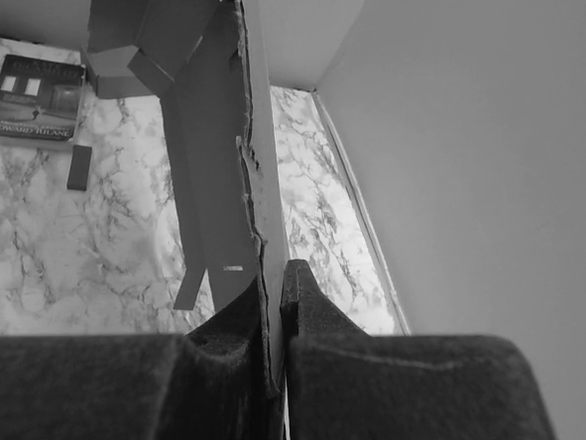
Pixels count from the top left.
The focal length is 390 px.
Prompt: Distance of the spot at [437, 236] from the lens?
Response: Roughly 74.1 cm

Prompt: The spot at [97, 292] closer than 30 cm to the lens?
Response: No

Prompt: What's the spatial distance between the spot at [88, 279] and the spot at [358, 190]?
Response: Roughly 60.1 cm

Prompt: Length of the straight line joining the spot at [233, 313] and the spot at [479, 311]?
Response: Roughly 67.4 cm

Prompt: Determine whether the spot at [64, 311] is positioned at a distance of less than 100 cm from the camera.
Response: Yes

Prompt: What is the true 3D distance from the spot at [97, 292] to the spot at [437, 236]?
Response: Roughly 59.4 cm

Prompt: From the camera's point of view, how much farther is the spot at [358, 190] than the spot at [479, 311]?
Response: Roughly 27.6 cm

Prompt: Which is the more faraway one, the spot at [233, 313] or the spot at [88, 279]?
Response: The spot at [88, 279]

